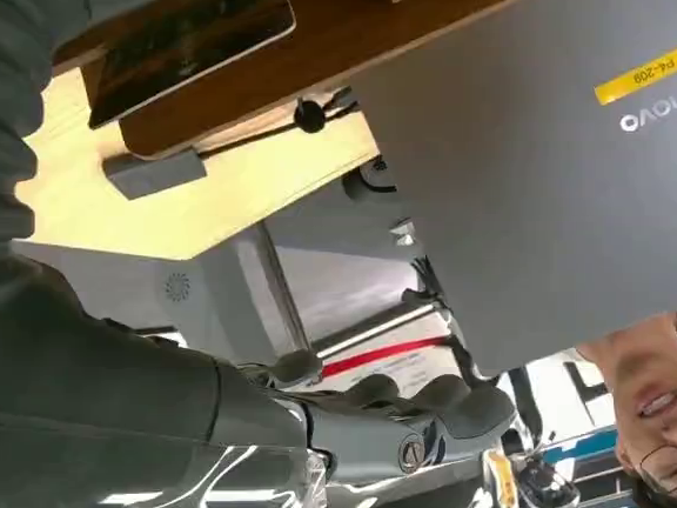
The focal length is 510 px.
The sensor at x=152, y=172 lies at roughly 42.0 cm from the camera.
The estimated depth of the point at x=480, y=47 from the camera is 33.4 cm.
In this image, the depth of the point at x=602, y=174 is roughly 31.3 cm.
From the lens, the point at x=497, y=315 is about 34.2 cm away.
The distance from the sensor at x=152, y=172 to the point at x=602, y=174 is 33.5 cm.
